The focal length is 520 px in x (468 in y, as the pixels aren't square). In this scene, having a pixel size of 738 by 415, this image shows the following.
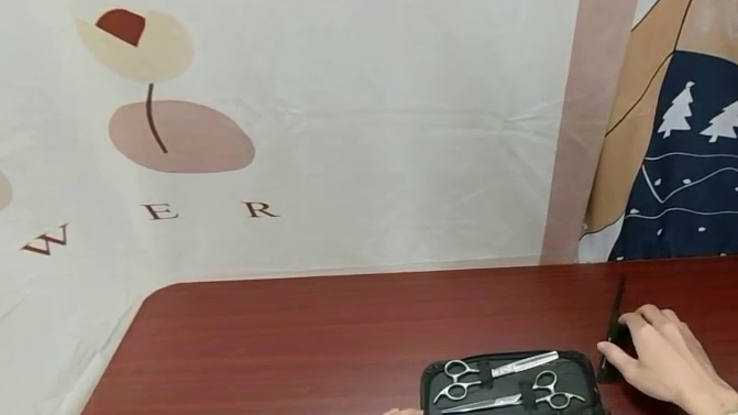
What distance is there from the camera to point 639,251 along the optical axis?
0.70 meters

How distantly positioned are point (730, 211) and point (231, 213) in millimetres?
676

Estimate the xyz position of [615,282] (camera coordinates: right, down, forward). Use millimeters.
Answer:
(354, 118, 694)

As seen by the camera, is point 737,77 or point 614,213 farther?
point 614,213

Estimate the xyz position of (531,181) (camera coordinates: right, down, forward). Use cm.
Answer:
(19.9, -3.8, 62.6)

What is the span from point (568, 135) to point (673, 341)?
0.924 ft

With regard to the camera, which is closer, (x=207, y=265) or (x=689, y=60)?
(x=689, y=60)

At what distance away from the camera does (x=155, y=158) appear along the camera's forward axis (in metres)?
0.68

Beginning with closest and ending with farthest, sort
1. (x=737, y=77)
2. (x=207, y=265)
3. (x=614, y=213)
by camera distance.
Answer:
(x=737, y=77) < (x=614, y=213) < (x=207, y=265)

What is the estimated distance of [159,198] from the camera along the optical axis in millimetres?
729

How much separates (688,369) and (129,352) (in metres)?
0.69

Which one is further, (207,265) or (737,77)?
(207,265)

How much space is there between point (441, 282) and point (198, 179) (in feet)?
1.14

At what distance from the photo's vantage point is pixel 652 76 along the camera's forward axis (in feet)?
1.71

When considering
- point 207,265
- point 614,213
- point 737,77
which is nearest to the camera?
point 737,77

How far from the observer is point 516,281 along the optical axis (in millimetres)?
744

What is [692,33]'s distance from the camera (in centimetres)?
49.4

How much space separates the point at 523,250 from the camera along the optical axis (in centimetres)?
71.9

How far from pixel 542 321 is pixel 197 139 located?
483mm

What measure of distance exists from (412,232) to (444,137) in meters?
0.18

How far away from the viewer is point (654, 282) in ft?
2.21

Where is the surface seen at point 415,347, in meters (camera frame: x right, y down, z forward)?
(0.058, 0.202, 0.670)

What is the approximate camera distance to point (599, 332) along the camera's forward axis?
2.050 feet
